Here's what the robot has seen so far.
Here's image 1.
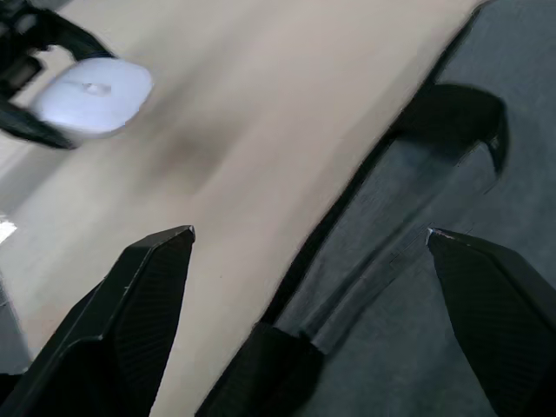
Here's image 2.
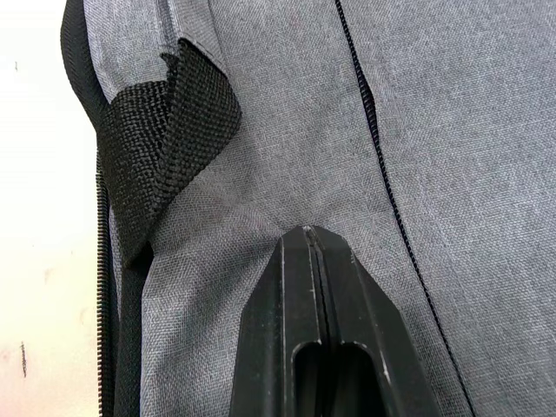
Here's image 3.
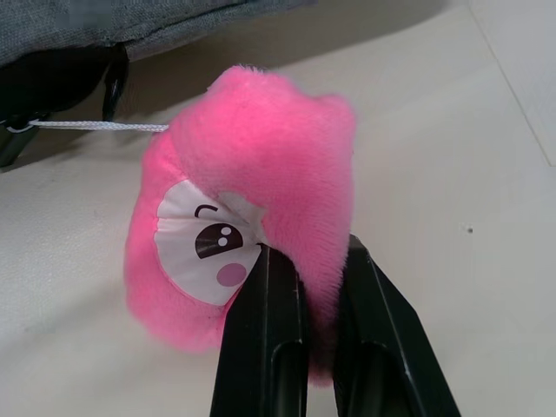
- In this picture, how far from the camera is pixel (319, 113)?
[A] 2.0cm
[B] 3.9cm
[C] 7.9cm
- [C]
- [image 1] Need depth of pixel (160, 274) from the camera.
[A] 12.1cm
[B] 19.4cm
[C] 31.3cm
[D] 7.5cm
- [D]
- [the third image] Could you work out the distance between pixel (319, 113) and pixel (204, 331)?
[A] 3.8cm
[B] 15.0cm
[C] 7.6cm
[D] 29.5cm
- [C]
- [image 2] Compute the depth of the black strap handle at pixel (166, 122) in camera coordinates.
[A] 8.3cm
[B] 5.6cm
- [A]
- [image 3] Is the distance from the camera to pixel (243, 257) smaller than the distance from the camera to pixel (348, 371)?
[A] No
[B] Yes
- [A]
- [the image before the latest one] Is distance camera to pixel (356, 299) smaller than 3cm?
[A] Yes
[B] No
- [B]
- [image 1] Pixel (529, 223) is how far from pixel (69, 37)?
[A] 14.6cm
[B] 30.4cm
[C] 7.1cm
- [B]
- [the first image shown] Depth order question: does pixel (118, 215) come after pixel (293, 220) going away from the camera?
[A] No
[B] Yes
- [B]
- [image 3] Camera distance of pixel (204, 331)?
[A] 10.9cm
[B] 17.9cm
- [A]
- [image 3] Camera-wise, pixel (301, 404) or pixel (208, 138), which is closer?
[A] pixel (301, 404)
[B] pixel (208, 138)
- [A]
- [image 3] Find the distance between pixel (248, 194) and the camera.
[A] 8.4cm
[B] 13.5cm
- [A]
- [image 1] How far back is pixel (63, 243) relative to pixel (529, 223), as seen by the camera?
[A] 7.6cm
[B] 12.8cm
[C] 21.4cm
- [B]
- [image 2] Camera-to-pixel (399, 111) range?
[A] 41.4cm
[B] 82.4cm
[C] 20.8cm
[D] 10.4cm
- [D]
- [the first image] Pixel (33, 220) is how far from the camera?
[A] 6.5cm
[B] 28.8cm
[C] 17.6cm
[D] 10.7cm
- [B]
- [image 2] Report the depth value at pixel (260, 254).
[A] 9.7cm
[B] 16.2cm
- [A]
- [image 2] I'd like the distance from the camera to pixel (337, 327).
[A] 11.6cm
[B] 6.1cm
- [B]
